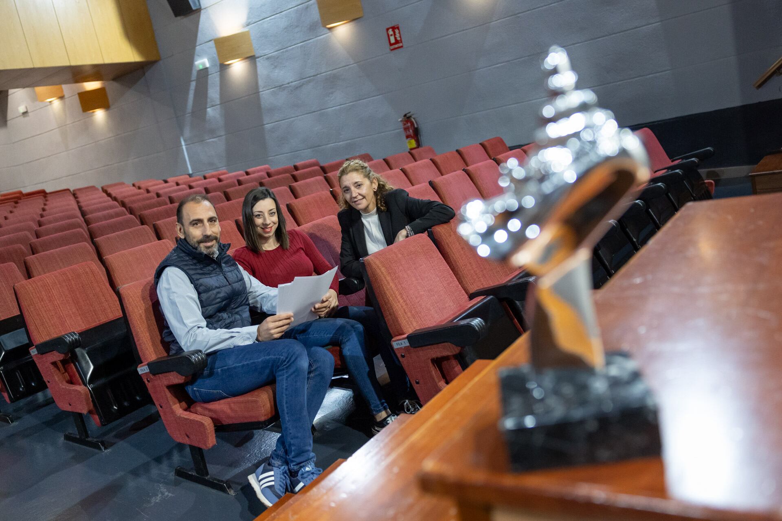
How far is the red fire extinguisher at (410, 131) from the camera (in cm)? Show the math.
Opposite edges: (406, 113), (416, 148)
Real size ≈ 35.0 cm
Size in the image = sqrt((416 - 406)^2 + (148 - 113)^2) = 36 px
Focal length ≈ 620 px
Distance = focal length * real size / size in the image = 620 * 35.0 / 36 = 602.8 cm
